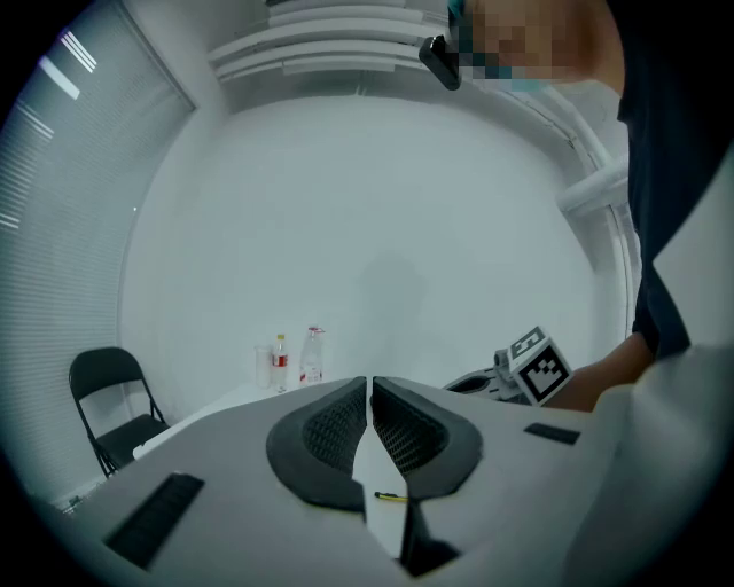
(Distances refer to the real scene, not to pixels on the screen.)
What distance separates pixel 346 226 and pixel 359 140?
0.596 m

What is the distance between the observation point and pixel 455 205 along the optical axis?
2.584 ft

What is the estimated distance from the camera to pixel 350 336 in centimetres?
72.0

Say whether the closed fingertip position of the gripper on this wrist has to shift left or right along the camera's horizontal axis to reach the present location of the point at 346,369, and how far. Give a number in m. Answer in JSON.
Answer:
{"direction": "left", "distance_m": 0.100}

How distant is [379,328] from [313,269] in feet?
1.253

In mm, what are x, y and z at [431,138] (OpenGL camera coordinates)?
(403, 983, -840)

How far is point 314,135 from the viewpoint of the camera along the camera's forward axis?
0.819 meters

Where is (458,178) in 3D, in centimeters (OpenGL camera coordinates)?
(50.9, 65.1, -80.8)

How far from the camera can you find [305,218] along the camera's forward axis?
0.760 meters

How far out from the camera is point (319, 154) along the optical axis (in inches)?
31.59

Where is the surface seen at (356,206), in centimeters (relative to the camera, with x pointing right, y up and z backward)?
(-5.7, 41.2, -77.3)

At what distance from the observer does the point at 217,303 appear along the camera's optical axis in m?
0.700

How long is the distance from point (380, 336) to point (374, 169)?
845mm

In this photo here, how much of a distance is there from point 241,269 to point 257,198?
39.5cm

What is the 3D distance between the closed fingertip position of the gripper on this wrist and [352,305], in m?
0.625

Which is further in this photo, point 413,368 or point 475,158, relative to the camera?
point 475,158

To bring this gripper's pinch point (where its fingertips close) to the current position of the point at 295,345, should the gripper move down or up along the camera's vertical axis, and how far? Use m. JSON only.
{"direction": "down", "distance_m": 0.175}

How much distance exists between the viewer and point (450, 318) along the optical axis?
2.410 feet

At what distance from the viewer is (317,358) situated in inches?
27.30

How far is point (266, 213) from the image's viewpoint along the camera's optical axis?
756 millimetres

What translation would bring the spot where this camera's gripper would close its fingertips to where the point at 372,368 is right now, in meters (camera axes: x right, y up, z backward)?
(0.009, -0.273, -0.601)

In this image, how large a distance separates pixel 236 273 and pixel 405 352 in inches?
34.40

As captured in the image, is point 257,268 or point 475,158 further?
point 475,158

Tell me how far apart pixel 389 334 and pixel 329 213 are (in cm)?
61.7

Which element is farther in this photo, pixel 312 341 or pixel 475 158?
pixel 475 158
